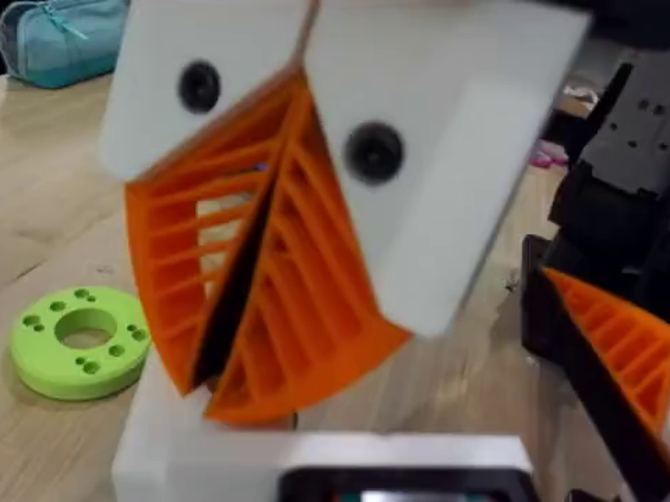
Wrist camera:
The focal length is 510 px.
Operator: Estimate the extra distance from the camera to the surface at (581, 315) compared with the surface at (533, 137).
Robot: 4.4 inches.
Operator: Of the surface at (366, 244) and the surface at (110, 212), which one is farther from the camera?
Robot: The surface at (110, 212).
Operator: Report the depth value at the surface at (436, 113).
Robot: 3.8 inches.
Operator: depth of the surface at (441, 198)
Robot: 3.9 inches.
Operator: If I drew a straight line from the surface at (110, 212) to the surface at (366, 244), how long would it be?
Robot: 16.1 inches.
